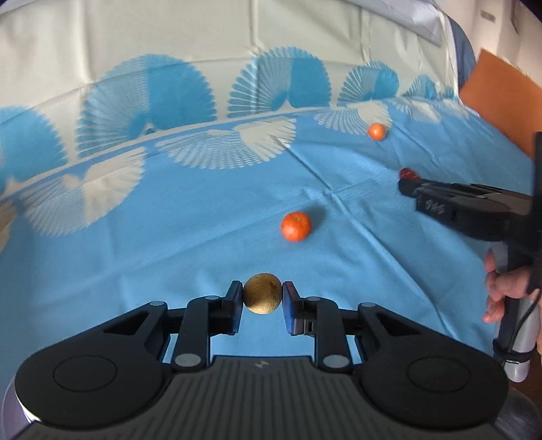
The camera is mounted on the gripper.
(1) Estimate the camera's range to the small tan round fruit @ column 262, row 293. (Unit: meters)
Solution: approx. 0.134 meters
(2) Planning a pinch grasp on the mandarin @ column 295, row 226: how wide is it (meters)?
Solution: approx. 0.037 meters
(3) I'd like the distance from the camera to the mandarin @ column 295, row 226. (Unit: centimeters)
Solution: approx. 29.1 centimeters
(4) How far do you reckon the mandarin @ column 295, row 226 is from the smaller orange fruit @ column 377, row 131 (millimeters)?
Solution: approx. 317 millimeters
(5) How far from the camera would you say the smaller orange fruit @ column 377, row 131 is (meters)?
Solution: approx. 0.451 meters
